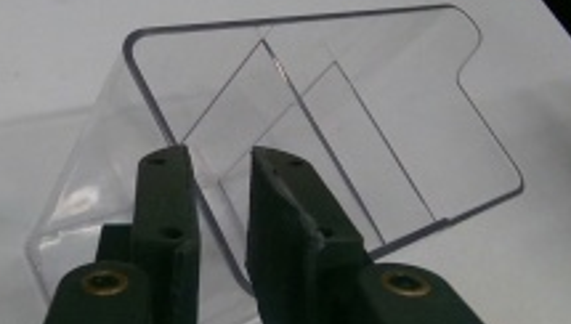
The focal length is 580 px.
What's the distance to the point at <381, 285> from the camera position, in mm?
around 75 millimeters

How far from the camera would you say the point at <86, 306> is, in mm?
around 65 millimeters

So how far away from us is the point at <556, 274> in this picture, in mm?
around 338 millimeters

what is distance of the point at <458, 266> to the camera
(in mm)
around 295 millimeters

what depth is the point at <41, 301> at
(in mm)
around 173 millimeters

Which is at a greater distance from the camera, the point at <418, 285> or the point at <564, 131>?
the point at <564, 131>

